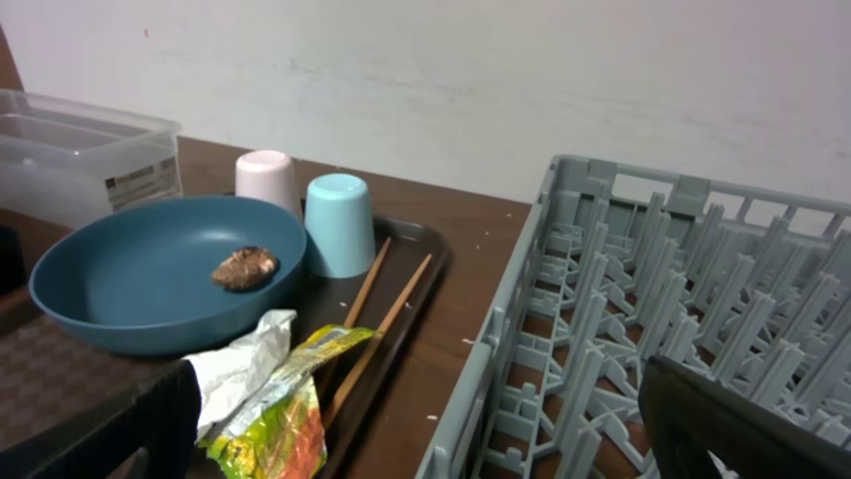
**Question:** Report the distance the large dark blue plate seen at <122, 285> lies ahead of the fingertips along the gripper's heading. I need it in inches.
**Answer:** 9.9in

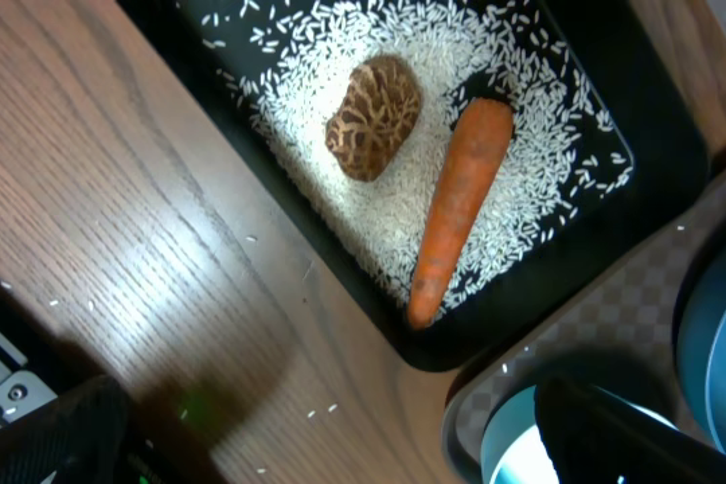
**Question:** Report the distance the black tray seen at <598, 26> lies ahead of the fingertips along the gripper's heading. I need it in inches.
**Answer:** 6.6in

